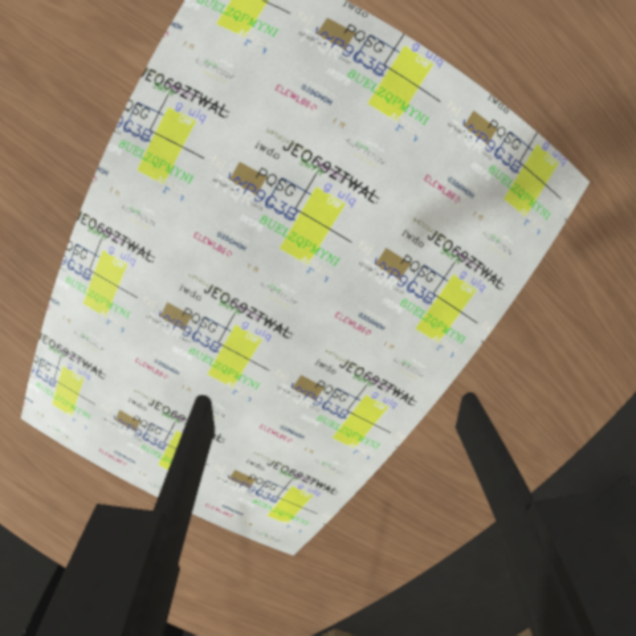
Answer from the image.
how far up or down should you move the gripper, in its own frame, to line up on the sheet of paper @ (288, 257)?
[A] 3 cm down
[B] 3 cm up
[B]
Q: lateral offset of the sheet of paper from the end effector's fingertips. A rough figure will do.
2 cm to the left
move needed by the fingertips to reach point (157, 64), gripper frame
[A] 8 cm to the left, 12 cm up, 9 cm forward
[B] 8 cm to the left, 12 cm down, 9 cm forward
[C] 8 cm to the right, 12 cm up, 9 cm forward
[D] 8 cm to the right, 12 cm down, 9 cm forward
[A]
Shift needed to aim at point (463, 0), excluding any forward motion?
[A] 6 cm to the left, 15 cm down
[B] 6 cm to the right, 15 cm up
[C] 6 cm to the left, 15 cm up
[D] 6 cm to the right, 15 cm down
[B]
Tool tip moves 10 cm along its heading. Still short of point (463, 0) afterwards?
[A] No
[B] Yes
[A]
How much does the wrist need to advance for the fingertips to be even with the sheet of paper?
[A] 5 cm
[B] 14 cm
[C] 24 cm
[D] 8 cm
[D]
